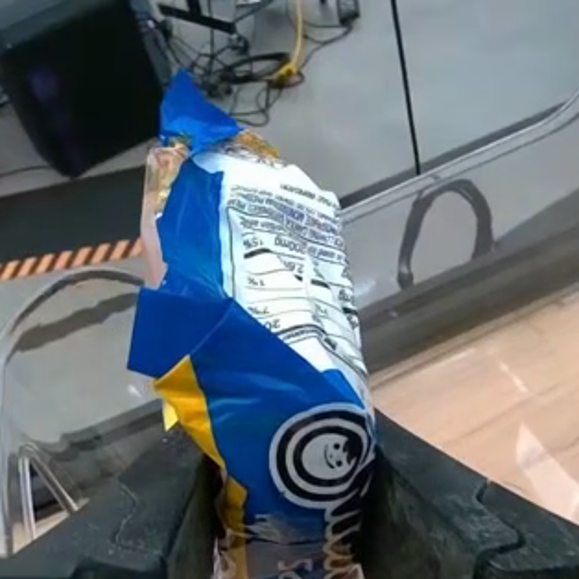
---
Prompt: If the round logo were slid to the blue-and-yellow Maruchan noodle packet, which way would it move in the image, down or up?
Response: Up

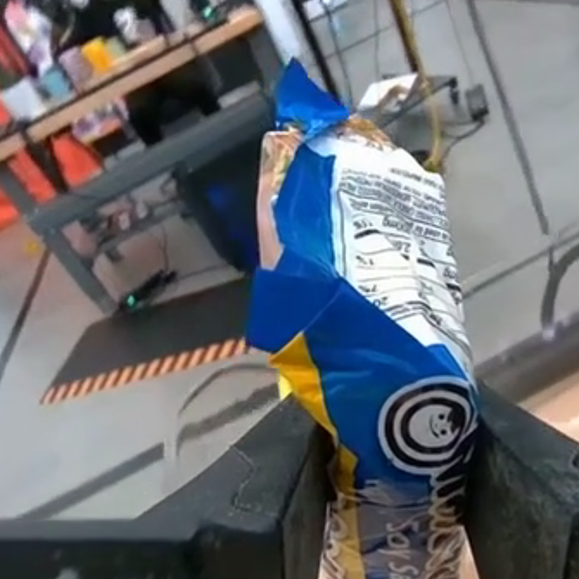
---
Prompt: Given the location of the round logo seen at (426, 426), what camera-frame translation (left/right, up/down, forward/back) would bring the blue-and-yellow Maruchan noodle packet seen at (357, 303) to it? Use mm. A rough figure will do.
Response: 10 mm to the right, then 18 mm down, then 2 mm forward

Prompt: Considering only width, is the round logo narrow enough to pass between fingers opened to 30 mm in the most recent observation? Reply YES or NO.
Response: YES

